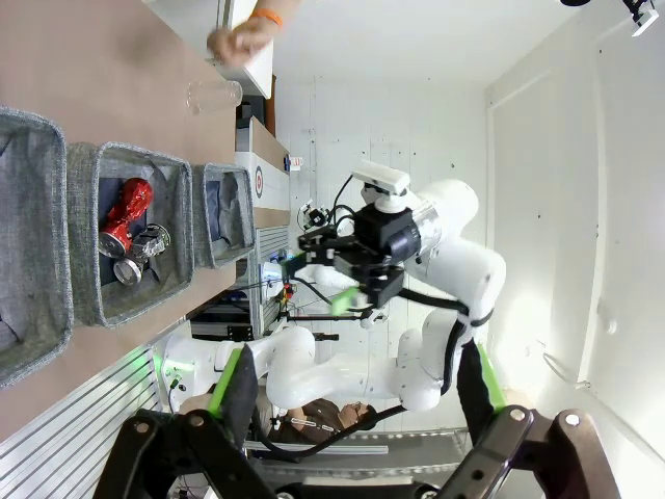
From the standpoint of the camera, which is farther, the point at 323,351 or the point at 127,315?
the point at 323,351

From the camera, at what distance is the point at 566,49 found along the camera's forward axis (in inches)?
78.47

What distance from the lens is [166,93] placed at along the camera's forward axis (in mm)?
640

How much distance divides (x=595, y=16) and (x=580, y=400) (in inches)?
97.42

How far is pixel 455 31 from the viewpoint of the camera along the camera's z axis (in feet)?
7.96

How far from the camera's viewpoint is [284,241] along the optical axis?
2.94m

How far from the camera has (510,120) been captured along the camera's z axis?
3047mm

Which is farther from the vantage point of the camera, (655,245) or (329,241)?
(655,245)

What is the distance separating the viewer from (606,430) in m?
1.64

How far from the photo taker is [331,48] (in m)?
2.87

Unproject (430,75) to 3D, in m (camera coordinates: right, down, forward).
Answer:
(0.926, -1.746, 3.279)

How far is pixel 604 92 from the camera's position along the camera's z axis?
170.2 cm

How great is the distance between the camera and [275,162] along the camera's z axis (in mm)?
2520

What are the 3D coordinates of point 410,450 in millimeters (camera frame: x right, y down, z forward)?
(859, 2199, 3812)

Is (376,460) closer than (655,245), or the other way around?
(655,245)

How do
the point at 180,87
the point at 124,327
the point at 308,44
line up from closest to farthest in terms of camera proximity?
the point at 124,327 < the point at 180,87 < the point at 308,44

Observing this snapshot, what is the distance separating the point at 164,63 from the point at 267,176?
5.429 feet

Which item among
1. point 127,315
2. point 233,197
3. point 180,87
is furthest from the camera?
point 233,197

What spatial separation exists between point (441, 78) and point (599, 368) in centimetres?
291.9

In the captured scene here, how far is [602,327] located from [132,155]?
2.42 metres

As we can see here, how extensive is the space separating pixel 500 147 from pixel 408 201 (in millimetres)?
3372

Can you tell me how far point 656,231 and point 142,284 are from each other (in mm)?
2126

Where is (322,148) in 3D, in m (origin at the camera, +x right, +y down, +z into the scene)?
(-0.121, -1.063, 3.613)
